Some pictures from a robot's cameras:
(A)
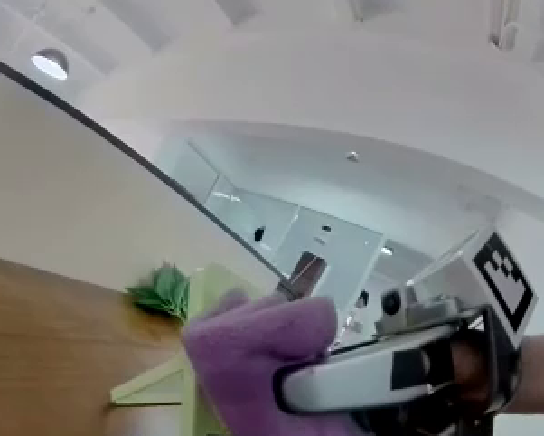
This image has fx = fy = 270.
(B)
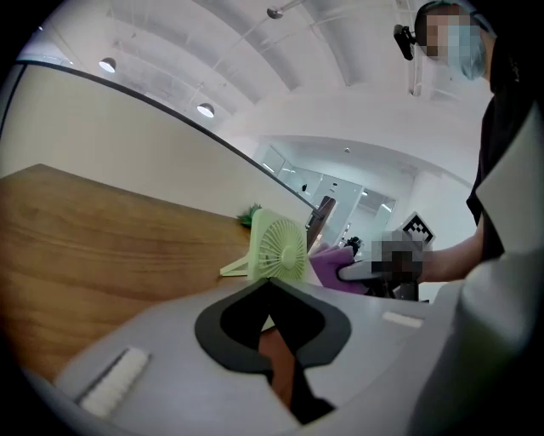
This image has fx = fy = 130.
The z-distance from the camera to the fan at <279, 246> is 18 cm.
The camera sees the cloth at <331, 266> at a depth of 20 cm.
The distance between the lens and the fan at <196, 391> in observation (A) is 12 cm.
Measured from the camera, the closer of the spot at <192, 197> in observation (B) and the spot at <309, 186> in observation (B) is the spot at <192, 197> in observation (B).
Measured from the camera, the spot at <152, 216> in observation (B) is 24 cm away.
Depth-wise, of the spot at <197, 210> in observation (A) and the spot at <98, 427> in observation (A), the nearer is the spot at <98, 427> in observation (A).
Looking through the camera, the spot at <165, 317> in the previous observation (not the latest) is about 50 cm away.
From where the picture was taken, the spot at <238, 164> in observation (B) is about 49 cm away.
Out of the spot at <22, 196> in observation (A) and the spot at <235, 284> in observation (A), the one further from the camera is the spot at <22, 196> in observation (A).
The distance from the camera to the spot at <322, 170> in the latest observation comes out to 345 cm.
